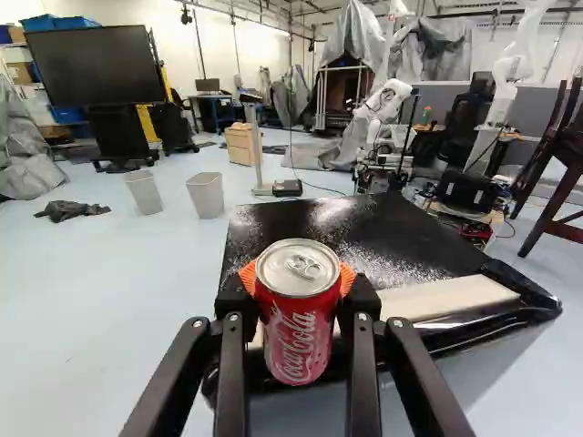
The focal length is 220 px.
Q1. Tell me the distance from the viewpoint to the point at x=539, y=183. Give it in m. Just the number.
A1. 2.50

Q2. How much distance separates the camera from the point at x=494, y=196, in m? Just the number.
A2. 1.30

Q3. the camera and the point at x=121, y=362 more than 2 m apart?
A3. Nope.

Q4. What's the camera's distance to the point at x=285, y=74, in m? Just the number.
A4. 7.07

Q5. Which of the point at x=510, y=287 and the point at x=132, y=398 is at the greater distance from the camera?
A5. point at x=132, y=398

